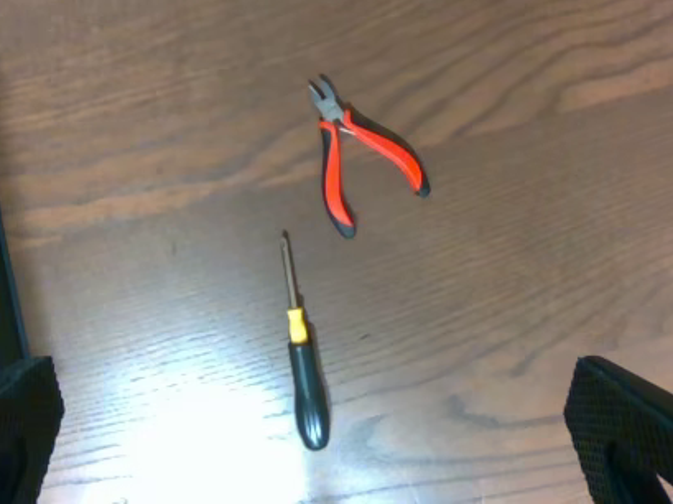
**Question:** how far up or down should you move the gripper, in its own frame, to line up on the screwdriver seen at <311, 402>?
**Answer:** Down by 20.6 centimeters

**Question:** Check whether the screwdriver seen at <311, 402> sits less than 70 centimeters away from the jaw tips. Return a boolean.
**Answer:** True

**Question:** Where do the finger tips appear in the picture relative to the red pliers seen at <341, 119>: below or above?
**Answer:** Below

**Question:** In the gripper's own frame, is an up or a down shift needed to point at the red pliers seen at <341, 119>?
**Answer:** Down

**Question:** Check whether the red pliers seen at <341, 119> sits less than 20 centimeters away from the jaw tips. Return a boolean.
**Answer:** False

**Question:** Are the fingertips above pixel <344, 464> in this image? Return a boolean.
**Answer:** True

